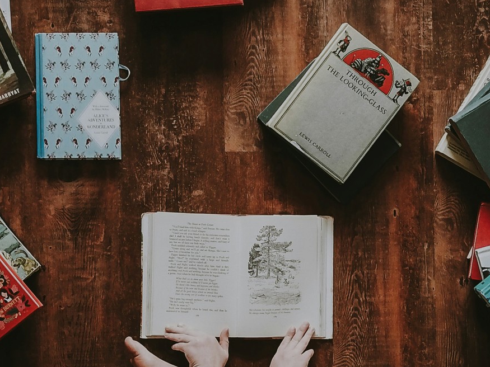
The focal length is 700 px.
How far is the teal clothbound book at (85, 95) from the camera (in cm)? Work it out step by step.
Endpoints: (80, 32), (80, 158)
Actual span ≈ 27.5 cm
Apparent span = 158 - 32 = 126 px
Depth = focal length · actual span / apparent span = 700 · 27.5 / 126 = 152.8 cm
